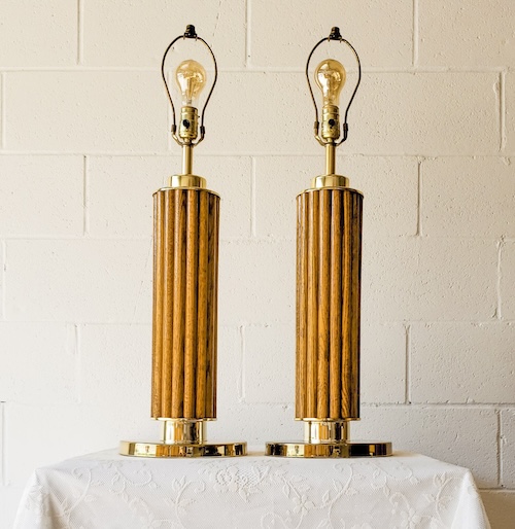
Longest visible extent of the brass lamp base near (182, 443)?
I make the brass lamp base near (182, 443) about 0.8 feet.
Longest visible extent of the table lamp near (184, 291)?
I make the table lamp near (184, 291) about 2.9 feet.
Longest visible extent of the brass neck of lamp near (330, 150)?
I make the brass neck of lamp near (330, 150) about 0.6 feet.
Longest visible extent of the round brass base plate near (182, 449)?
I make the round brass base plate near (182, 449) about 0.8 feet.
